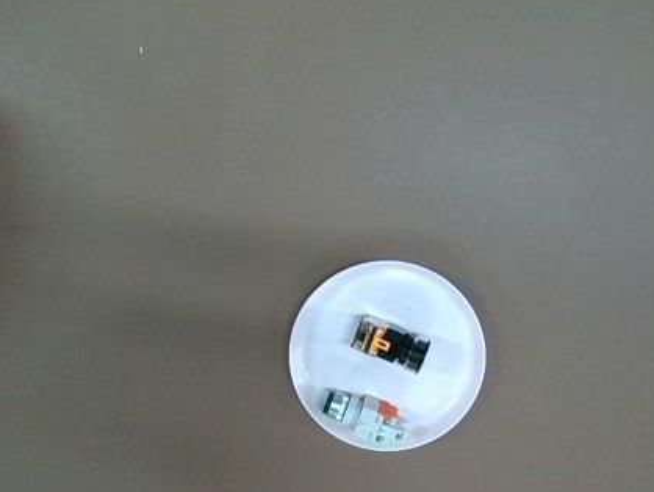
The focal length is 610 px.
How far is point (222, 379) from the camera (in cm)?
59.7
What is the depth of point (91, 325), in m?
0.590
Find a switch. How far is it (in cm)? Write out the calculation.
Position in the image: (390, 345)
Edge pixels: (356, 330), (423, 356)
Span in pixels = sqrt((423 - 356)^2 + (356 - 330)^2) = 72 px
Real span ≈ 6.7 cm
Distance from the camera = focal length * real span / span in pixels = 610 * 6.7 / 72 = 56.8 cm
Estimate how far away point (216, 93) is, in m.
0.545
